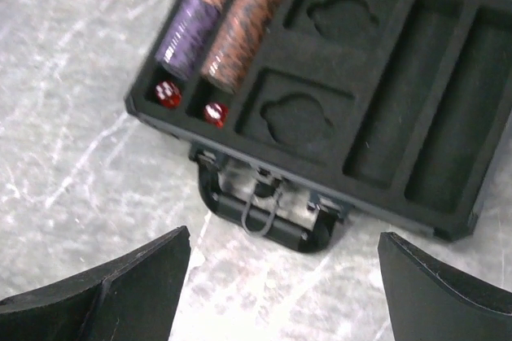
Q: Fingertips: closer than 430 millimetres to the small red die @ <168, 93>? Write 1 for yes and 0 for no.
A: 1
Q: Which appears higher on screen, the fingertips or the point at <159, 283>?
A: The fingertips
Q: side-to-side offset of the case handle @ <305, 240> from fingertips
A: Right by 14 millimetres
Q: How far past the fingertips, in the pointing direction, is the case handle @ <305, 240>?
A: 88 millimetres
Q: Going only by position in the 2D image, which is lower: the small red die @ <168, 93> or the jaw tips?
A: The jaw tips
